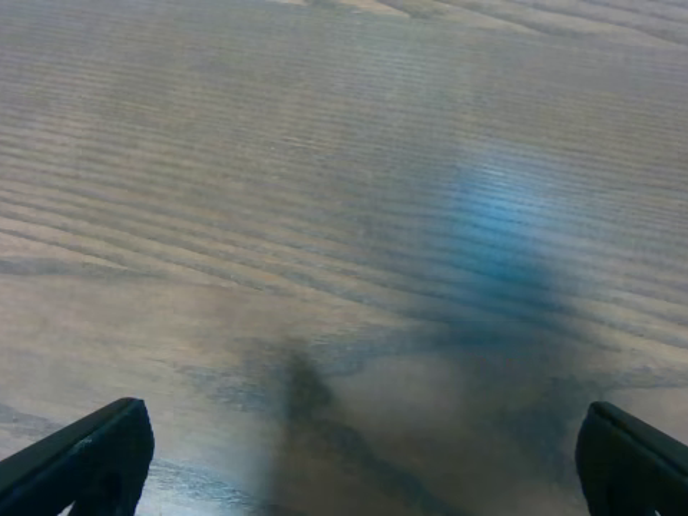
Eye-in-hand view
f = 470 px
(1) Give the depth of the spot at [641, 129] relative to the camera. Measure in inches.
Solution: 8.8
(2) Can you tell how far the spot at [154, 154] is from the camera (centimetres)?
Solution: 22.8
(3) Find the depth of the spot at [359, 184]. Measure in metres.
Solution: 0.216
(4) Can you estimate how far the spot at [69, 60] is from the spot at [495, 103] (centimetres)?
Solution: 23.2
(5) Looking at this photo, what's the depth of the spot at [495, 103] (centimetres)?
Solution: 23.4
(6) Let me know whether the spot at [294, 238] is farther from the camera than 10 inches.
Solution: No
